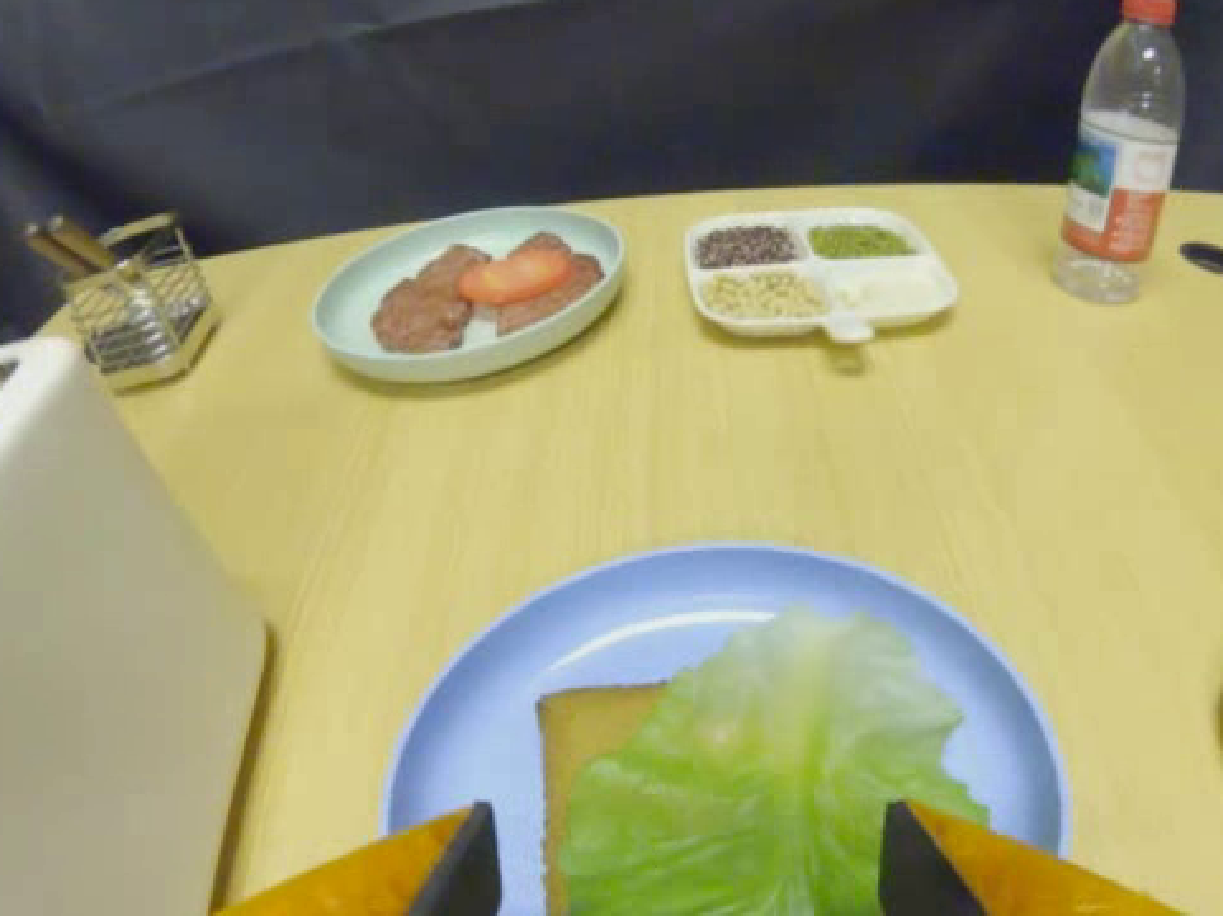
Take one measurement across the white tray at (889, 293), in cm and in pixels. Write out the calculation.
Actual size ≈ 16.9 cm
Opposite edges: (686, 275), (952, 275)
Size in pixels = 952 - 686 = 266 px
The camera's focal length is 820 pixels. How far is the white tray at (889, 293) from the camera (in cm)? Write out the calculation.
Distance from the camera = focal length × actual size / size in pixels = 820 × 16.9 / 266 = 52.1 cm
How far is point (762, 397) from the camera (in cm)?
42.0
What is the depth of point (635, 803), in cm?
21.3
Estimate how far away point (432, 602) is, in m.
0.315
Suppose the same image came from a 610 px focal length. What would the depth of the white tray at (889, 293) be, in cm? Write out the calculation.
Distance from the camera = focal length × actual size / size in pixels = 610 × 16.9 / 266 = 38.8 cm
